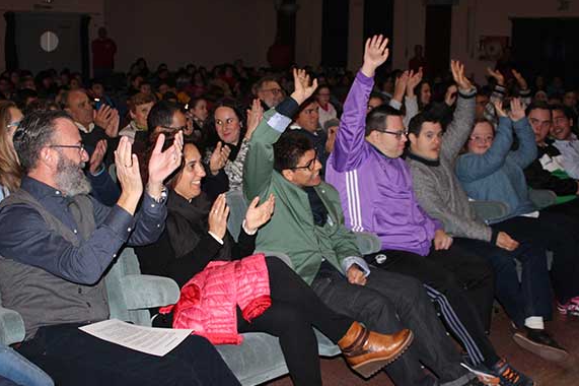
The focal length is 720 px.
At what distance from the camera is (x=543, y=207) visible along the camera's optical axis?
5003 millimetres

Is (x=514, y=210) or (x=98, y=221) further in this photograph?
(x=514, y=210)

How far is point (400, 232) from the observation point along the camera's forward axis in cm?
392

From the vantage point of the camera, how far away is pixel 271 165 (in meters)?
3.42

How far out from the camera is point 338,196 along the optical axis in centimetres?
375

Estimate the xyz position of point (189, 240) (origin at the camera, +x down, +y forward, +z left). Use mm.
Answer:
(206, 3159, 440)

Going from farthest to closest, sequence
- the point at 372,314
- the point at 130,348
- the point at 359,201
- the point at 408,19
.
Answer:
the point at 408,19
the point at 359,201
the point at 372,314
the point at 130,348

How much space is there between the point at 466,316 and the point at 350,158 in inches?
39.5

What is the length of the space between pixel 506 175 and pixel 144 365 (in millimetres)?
3022

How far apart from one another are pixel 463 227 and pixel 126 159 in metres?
2.37

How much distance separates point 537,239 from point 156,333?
2757 mm

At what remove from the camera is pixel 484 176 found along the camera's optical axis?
4.61 meters

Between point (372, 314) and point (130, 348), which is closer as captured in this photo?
point (130, 348)

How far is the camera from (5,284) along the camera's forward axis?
102 inches

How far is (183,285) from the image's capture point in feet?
10.00

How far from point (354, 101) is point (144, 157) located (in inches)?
46.5

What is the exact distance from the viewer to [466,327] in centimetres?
357

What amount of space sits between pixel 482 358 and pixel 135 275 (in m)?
1.76

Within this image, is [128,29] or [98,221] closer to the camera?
[98,221]

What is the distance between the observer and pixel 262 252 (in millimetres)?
3443

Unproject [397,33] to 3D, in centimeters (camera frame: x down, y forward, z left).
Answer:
(-374, 1670, -254)

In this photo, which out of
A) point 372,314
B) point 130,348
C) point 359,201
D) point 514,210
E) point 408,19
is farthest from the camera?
point 408,19

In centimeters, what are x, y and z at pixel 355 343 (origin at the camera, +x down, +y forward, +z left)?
(64, 307, -28)
